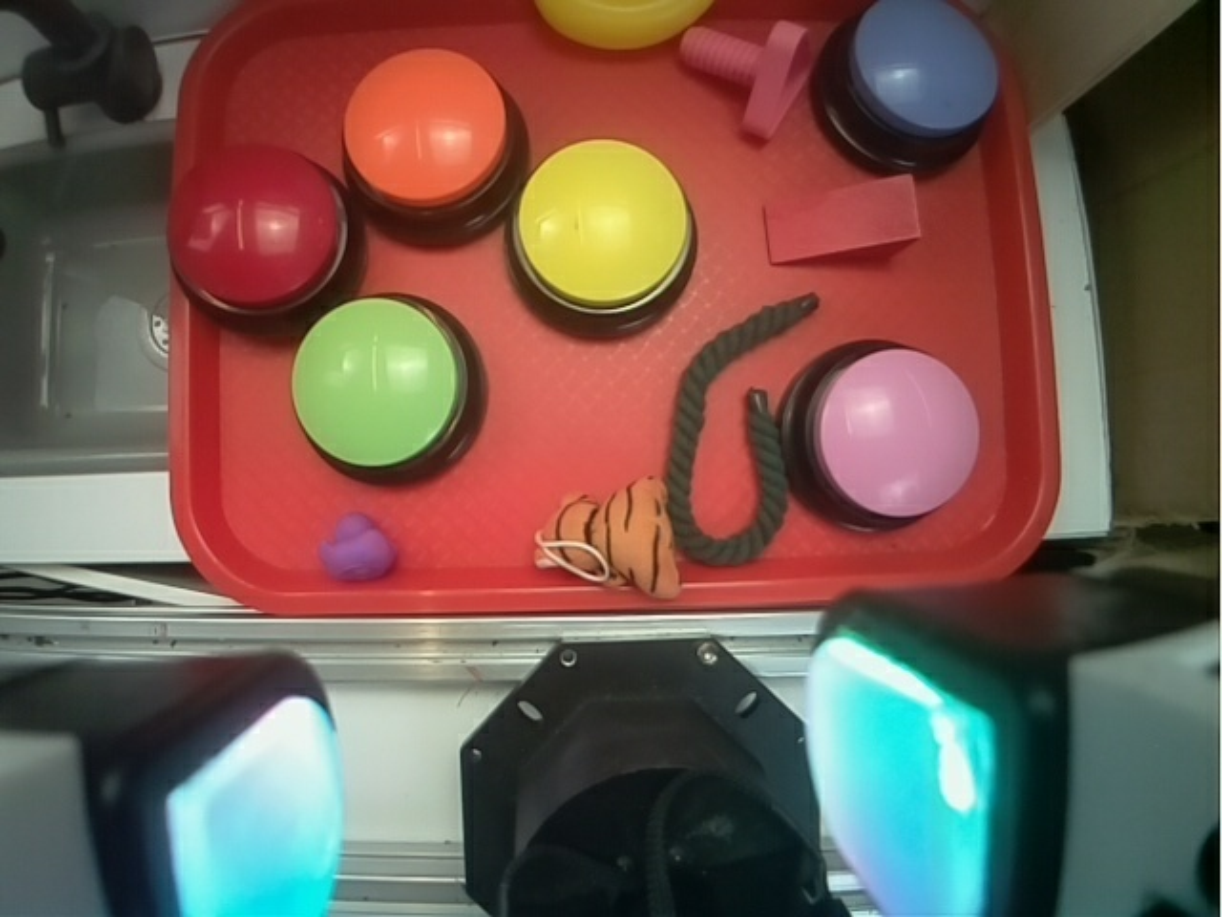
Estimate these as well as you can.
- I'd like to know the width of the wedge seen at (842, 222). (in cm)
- I'd put it at 2.9 centimeters.
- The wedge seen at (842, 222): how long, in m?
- I make the wedge seen at (842, 222) about 0.067 meters.
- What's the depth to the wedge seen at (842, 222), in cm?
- 28.4 centimeters or so.
